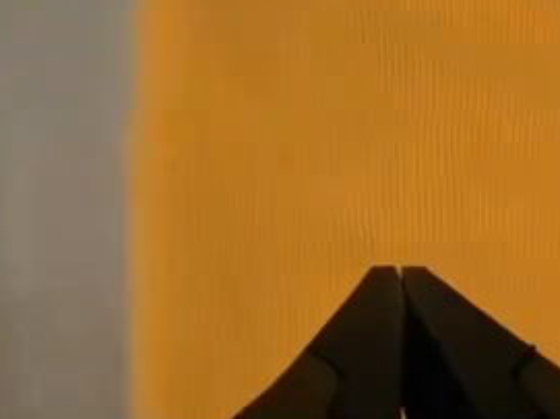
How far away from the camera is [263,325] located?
0.190m

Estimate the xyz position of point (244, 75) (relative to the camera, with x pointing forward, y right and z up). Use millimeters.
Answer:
(199, -10, 40)

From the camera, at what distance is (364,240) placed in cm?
19.3

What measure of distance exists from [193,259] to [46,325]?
0.142 ft

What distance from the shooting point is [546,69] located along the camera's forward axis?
0.199 metres

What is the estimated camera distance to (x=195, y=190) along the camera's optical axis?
0.195 metres

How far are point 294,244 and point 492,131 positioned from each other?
69mm

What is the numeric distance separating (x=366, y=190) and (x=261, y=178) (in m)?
0.031

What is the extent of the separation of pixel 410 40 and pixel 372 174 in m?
0.043

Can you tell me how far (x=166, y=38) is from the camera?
0.661 ft

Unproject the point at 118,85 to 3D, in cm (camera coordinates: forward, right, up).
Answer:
(20.0, -4.6, 3.6)

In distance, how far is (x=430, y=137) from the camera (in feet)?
0.645

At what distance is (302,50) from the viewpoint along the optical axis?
20.0 centimetres

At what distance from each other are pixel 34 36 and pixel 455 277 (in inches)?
5.60

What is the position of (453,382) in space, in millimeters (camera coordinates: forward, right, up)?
(71, 19, -19)

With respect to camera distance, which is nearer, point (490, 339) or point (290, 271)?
point (490, 339)

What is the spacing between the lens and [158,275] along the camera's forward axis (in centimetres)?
19.2

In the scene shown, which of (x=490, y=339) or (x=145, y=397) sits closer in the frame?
(x=490, y=339)

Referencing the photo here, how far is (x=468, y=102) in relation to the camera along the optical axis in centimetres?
19.8
